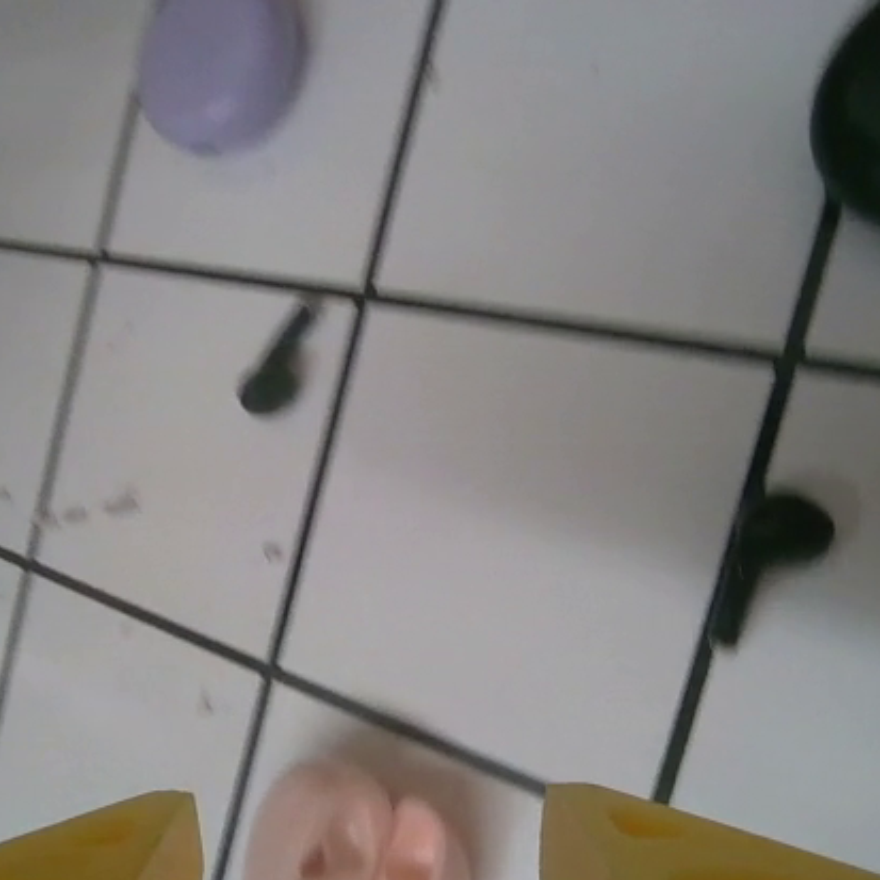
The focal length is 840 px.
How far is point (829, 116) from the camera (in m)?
0.150
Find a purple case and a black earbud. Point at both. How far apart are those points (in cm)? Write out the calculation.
Purple case: at (226, 75), depth: about 22.0 cm
Black earbud: at (278, 363), depth: about 22.3 cm
Gap in the image plane: about 7.7 cm
Depth gap = 22.3 - 22.0 = 0.3 cm
Straight-line distance = sqrt(gap in the image plane^2 + depth gap^2) = sqrt(7.7^2 + 0.3^2) = 7.7 cm
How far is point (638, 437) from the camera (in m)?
0.178
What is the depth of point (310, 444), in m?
0.220
